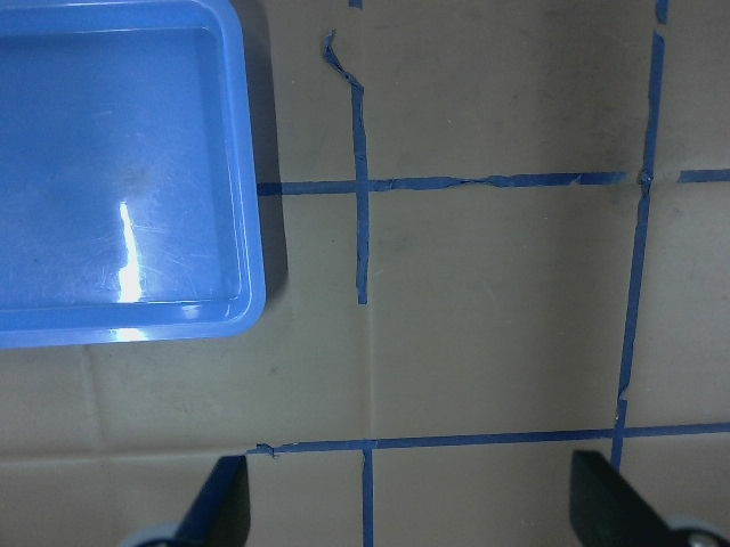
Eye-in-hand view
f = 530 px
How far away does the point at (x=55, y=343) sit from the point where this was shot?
Close to 430 mm.
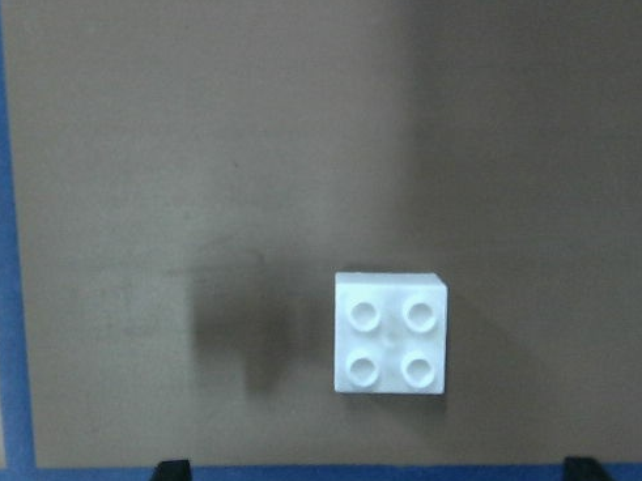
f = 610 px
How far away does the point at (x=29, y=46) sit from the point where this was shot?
Close to 185 mm.
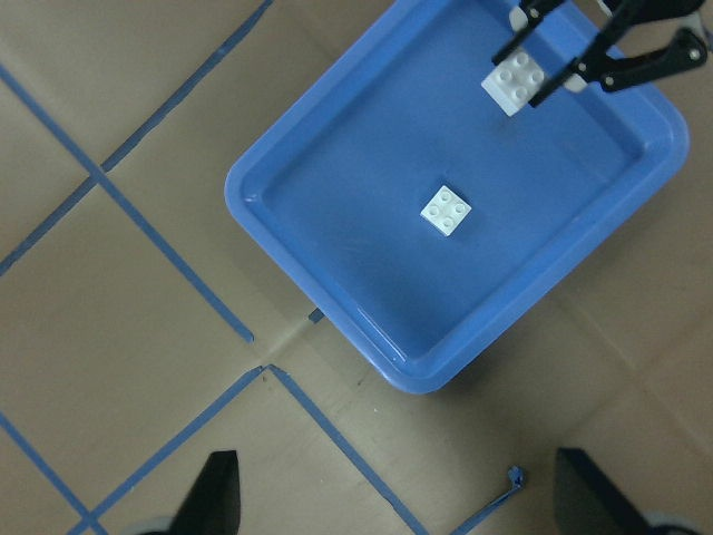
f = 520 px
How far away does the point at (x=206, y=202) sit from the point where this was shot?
Close to 484 mm.
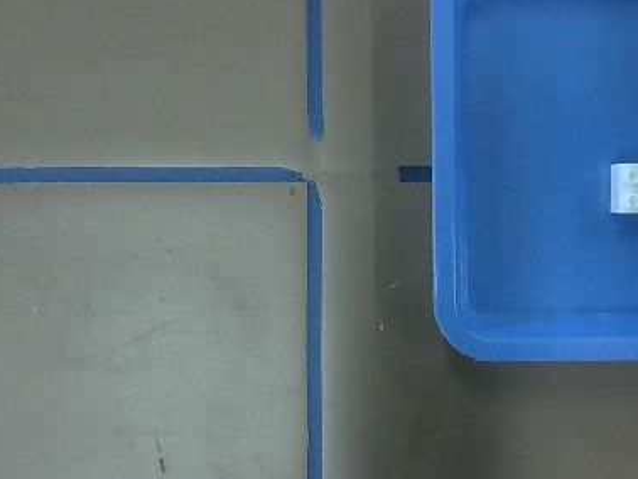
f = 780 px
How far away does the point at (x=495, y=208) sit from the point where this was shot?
Close to 514 mm.
